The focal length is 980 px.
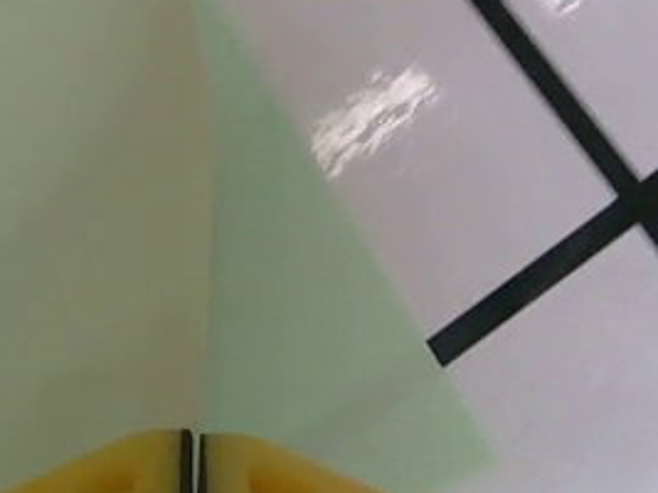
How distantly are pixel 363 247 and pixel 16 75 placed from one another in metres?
0.049

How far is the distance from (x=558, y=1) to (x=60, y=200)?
2.69 inches

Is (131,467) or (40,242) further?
(40,242)

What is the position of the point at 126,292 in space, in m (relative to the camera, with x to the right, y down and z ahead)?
(-0.025, 0.006, 0.120)

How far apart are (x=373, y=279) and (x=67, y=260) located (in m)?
0.038

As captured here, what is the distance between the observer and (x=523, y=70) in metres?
0.127

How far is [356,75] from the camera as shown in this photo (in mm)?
124

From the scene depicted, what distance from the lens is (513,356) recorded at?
0.420 feet

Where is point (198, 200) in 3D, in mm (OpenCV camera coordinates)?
(-16, -6, 122)

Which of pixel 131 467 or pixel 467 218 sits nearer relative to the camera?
pixel 131 467

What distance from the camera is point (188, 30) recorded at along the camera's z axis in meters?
0.121

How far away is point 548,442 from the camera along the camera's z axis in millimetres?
129

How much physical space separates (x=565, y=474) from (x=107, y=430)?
2.23 inches

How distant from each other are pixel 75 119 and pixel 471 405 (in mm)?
61

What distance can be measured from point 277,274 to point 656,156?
0.050 meters

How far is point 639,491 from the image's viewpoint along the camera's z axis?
0.131m

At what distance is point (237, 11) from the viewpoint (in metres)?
0.122

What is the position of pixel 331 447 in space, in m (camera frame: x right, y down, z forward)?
(0.000, 0.025, 0.126)

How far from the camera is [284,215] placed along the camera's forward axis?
12.4 cm

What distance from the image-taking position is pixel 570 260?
5.06 inches
